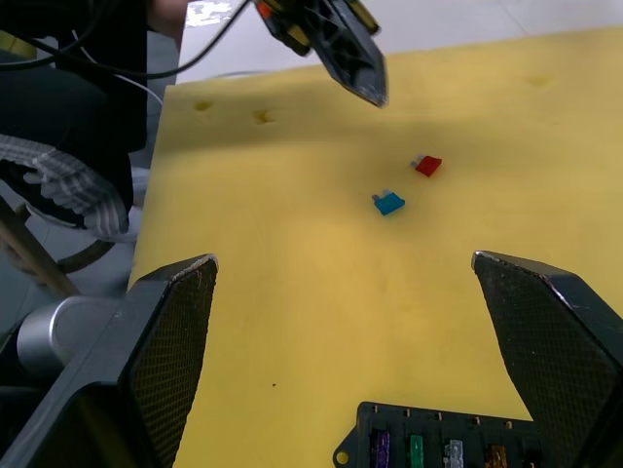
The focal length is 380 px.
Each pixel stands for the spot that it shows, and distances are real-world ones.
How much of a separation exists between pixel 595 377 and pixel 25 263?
3.059 ft

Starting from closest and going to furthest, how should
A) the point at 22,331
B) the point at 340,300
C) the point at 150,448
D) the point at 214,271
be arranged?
1. the point at 150,448
2. the point at 214,271
3. the point at 340,300
4. the point at 22,331

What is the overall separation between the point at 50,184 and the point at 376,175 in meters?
0.558

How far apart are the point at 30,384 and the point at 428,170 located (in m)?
0.394

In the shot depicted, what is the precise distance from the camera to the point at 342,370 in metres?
0.208

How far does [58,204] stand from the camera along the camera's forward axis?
64.8 cm

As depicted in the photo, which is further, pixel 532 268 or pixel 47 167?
pixel 47 167

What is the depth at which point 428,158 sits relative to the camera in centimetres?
29.2

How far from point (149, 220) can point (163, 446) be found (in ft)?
0.781

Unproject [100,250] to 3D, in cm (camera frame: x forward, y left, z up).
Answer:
(87.4, 48.8, -4.2)

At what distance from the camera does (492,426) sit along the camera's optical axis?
169 mm

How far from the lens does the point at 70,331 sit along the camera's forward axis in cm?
36.6

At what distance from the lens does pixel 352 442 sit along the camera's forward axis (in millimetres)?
177

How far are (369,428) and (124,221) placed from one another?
740mm

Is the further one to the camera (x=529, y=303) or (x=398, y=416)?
(x=398, y=416)

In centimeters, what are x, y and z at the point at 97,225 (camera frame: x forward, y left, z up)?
(76.5, 43.3, 1.2)

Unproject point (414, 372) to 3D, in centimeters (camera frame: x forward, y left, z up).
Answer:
(20.5, -5.5, -7.6)

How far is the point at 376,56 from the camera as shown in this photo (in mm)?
211

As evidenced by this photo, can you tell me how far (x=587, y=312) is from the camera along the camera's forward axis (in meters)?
0.066

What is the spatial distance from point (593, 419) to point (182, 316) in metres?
0.074

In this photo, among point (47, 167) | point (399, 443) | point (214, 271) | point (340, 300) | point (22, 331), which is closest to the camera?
point (214, 271)

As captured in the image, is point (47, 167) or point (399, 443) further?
point (47, 167)

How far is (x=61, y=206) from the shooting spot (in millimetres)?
699
